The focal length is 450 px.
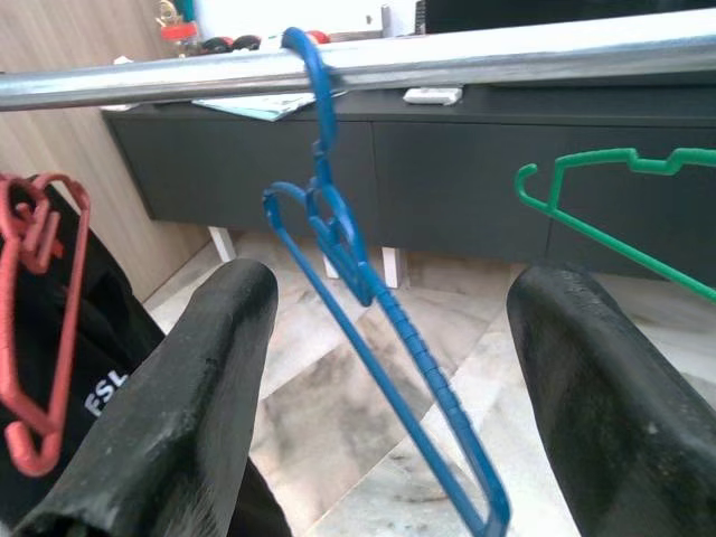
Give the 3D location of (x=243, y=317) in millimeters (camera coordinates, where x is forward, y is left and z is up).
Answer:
(79, 20, -8)

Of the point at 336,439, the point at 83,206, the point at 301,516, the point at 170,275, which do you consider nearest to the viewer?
the point at 83,206

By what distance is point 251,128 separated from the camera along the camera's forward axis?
99.7 centimetres

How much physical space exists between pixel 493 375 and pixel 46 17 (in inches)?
51.52

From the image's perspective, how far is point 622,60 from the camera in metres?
0.146

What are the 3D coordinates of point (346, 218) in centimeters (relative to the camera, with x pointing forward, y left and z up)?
(18.4, 0.6, 2.0)

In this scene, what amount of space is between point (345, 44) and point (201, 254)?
58.05 inches

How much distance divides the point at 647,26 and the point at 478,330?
1.036 meters

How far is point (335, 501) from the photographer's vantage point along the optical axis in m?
0.848

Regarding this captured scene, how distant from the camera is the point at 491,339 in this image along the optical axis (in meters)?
1.106

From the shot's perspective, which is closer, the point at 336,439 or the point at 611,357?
the point at 611,357

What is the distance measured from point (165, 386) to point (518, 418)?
0.986 metres

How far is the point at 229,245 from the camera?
1446 millimetres

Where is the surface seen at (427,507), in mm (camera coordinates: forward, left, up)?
(821, -124, -436)

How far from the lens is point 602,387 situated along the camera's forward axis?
0.221 ft

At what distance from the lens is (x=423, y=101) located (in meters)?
0.893

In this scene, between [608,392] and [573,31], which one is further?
[573,31]

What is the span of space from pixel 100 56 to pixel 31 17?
166 millimetres

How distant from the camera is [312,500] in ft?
2.803

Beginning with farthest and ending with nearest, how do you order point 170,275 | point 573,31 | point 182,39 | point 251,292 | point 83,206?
point 170,275, point 182,39, point 83,206, point 573,31, point 251,292

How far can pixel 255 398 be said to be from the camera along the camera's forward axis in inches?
3.54

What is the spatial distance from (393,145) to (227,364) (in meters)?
0.889

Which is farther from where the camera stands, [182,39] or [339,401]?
[182,39]
